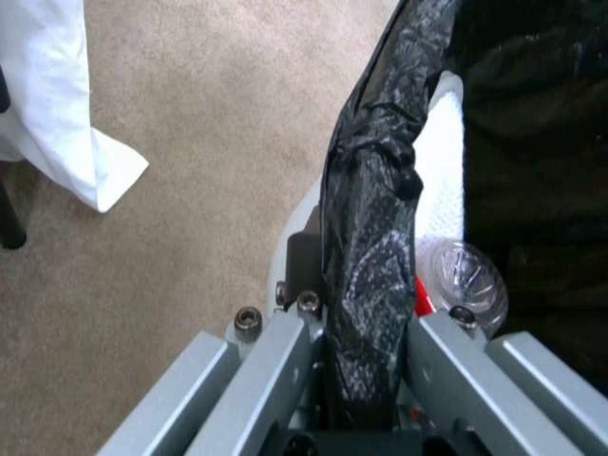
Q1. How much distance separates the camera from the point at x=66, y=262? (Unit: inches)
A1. 17

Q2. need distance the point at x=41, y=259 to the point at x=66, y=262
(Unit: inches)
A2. 1

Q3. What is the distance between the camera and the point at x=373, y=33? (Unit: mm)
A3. 1128

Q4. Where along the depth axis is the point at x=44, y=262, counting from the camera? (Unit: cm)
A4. 43

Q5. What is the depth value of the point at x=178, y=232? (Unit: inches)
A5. 21

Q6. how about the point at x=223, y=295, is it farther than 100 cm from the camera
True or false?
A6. false

